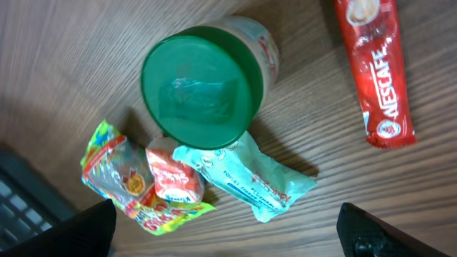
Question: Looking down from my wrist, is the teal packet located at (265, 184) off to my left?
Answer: No.

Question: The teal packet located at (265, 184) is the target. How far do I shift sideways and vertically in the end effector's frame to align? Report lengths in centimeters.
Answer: 3.4cm to the right, then 5.7cm down.

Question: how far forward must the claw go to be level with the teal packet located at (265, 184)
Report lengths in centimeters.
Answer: 9.0cm.

